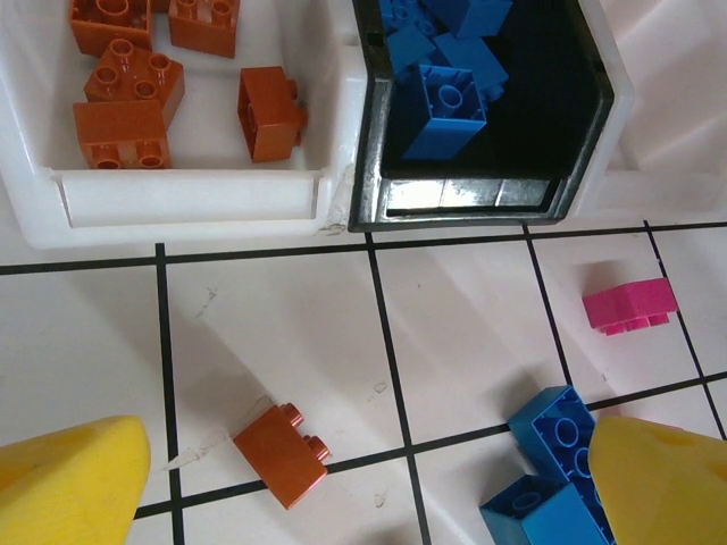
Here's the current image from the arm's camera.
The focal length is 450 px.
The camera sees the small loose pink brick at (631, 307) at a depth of 9.2in.
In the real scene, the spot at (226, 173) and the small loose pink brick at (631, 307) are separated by 8.3in, point to point.
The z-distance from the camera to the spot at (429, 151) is 9.4in.
